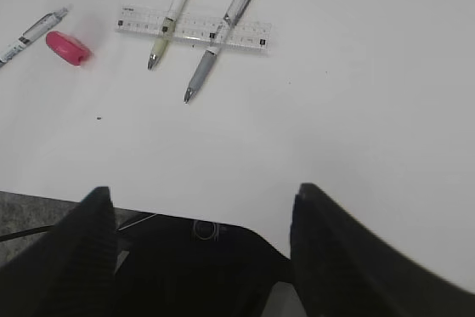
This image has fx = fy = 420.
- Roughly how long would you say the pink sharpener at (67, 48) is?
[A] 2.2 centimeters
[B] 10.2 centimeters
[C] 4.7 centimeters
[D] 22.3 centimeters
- [C] 4.7 centimeters
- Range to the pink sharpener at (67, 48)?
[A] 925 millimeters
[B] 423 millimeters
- [B] 423 millimeters
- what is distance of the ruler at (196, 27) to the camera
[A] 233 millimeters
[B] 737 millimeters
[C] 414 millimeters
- [C] 414 millimeters
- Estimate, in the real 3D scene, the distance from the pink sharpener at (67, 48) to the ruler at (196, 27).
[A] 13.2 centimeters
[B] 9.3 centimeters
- [A] 13.2 centimeters
